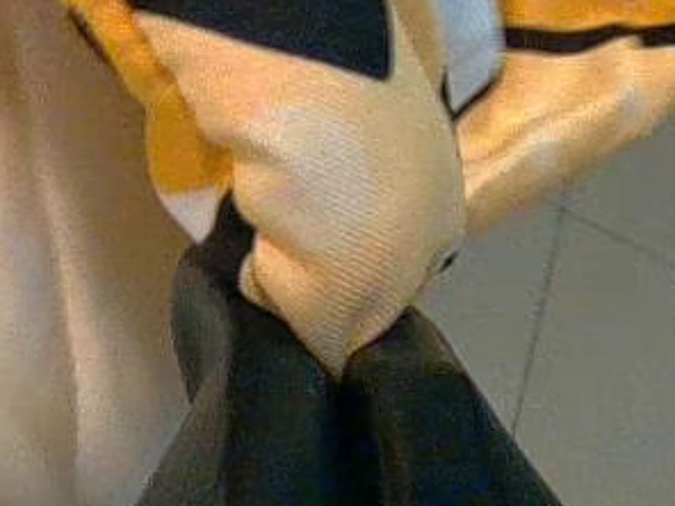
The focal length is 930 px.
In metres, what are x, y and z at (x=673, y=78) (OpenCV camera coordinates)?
(0.079, -0.041, 0.229)

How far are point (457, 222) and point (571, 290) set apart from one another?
865 millimetres

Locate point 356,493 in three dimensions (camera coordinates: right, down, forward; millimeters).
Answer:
(1, 18, 70)

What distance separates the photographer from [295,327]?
79 mm

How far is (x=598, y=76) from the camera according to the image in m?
0.224

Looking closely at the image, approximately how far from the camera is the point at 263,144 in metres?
0.079

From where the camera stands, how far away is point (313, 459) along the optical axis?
6.7cm

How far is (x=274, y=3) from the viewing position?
8.3 centimetres

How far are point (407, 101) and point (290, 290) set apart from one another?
2.2cm

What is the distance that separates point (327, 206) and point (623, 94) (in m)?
0.165

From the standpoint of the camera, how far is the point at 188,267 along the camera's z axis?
89 millimetres

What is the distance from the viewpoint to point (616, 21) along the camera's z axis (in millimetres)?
224

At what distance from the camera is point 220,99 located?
0.270 feet

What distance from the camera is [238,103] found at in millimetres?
81

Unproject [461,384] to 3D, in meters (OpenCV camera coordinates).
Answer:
(0.010, 0.011, 0.076)
